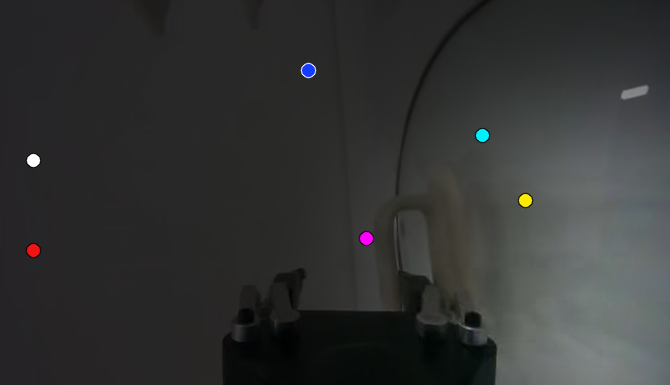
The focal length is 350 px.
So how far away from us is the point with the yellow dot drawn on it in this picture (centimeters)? 17.4 centimeters.
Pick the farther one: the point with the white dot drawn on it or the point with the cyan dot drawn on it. The point with the white dot drawn on it.
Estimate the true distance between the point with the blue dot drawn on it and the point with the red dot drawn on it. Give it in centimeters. 48.8 centimeters.
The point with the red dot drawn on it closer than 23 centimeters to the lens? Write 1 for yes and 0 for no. 0
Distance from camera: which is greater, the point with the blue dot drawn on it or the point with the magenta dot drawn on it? The point with the blue dot drawn on it.
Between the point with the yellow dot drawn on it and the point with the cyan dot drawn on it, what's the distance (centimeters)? 4.8 centimeters.
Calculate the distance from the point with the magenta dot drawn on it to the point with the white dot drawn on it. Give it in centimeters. 49.4 centimeters.
